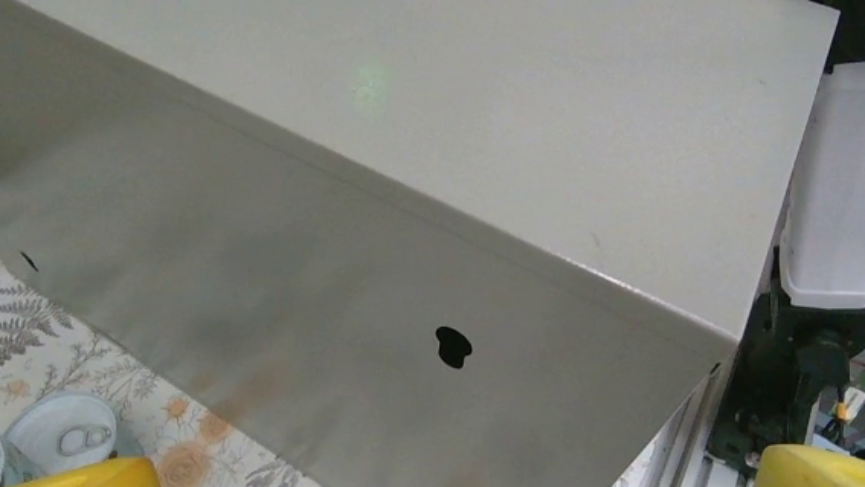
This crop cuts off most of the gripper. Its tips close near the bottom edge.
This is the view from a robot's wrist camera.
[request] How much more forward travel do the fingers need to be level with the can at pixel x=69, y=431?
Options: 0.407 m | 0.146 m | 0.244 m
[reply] 0.244 m
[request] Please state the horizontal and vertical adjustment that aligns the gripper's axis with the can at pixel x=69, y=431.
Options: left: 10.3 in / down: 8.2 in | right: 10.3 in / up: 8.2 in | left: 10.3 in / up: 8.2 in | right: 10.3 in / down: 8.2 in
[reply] left: 10.3 in / down: 8.2 in
